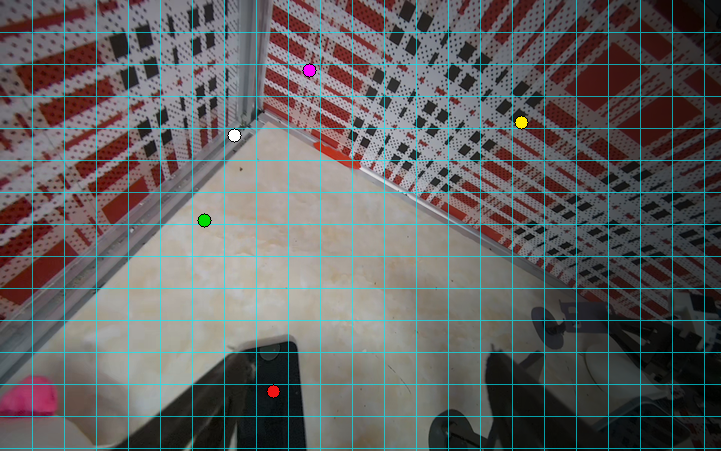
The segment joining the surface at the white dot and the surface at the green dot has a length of 210 mm.
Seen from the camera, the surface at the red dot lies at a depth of 297 mm.
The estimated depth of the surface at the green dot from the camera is 372 mm.
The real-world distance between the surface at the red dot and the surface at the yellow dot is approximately 556 mm.
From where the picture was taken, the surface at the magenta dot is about 489 mm away.
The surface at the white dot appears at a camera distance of 506 mm.
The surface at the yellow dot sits 463 mm from the camera.
